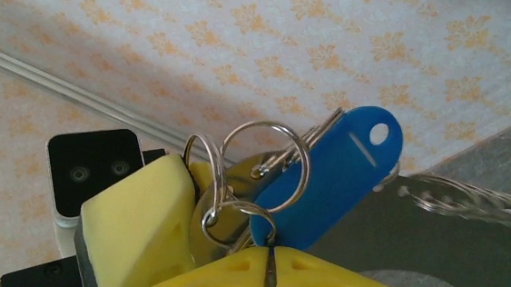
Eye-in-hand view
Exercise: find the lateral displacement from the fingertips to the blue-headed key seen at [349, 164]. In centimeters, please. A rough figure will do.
Maybe 2 centimeters right.
